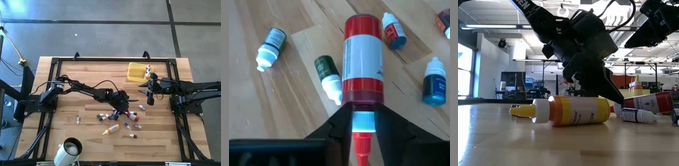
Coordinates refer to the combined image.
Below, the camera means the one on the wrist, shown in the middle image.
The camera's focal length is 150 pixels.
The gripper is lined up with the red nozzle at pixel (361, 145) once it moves 3 millimeters left and 19 millimeters down.
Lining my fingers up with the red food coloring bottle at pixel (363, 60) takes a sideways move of 2 millimeters left.
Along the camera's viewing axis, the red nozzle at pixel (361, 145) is 102 millimeters out.
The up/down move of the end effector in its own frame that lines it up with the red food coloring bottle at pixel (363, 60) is 35 millimeters up.
